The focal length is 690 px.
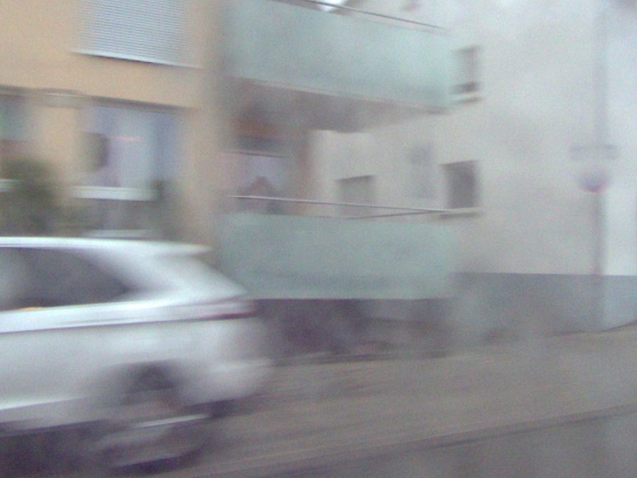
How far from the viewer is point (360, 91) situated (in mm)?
10175

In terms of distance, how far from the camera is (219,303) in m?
5.33

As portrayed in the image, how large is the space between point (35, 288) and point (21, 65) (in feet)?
16.7

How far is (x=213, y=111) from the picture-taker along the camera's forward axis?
32.1 feet

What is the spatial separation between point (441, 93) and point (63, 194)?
5.76 metres

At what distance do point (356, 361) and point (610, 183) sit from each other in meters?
9.03

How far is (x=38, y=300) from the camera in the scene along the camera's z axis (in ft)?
15.4

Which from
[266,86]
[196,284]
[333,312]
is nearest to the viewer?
[196,284]

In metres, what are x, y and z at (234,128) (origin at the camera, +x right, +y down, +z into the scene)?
(-1.44, -1.80, 11.63)

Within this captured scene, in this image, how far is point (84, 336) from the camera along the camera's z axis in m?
4.71

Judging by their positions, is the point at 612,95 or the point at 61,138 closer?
the point at 61,138

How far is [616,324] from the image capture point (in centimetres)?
1494

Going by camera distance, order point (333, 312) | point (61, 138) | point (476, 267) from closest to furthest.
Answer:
point (61, 138)
point (333, 312)
point (476, 267)

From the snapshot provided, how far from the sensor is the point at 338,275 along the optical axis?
9961 millimetres

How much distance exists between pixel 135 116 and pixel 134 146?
40cm

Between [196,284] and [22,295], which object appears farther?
[196,284]

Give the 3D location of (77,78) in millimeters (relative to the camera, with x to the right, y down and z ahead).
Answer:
(-3174, -2030, 9026)

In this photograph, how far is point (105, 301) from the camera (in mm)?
4829

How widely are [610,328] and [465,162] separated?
519 centimetres

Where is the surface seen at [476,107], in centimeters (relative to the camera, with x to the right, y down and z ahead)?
(387, -309, 1696)

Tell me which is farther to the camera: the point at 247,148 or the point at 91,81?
the point at 247,148

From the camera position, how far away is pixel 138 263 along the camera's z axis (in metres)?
5.06

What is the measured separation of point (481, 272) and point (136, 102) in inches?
392
